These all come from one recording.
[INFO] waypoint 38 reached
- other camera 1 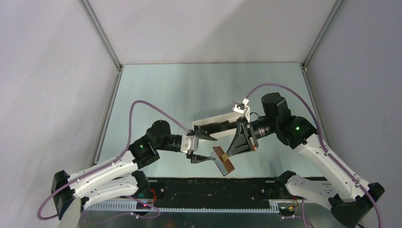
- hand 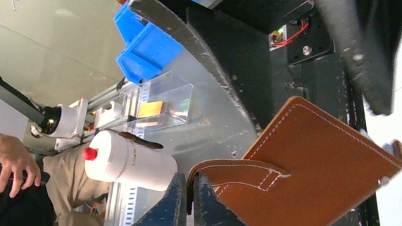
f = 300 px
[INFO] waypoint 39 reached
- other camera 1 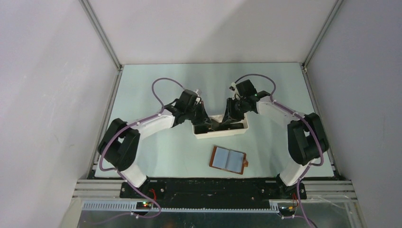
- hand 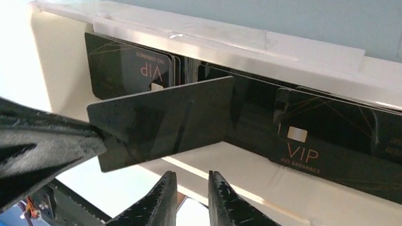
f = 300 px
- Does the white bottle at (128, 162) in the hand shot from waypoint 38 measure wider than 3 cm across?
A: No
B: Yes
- B
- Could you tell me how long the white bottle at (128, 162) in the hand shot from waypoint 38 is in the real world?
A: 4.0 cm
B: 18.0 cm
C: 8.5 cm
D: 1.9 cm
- B
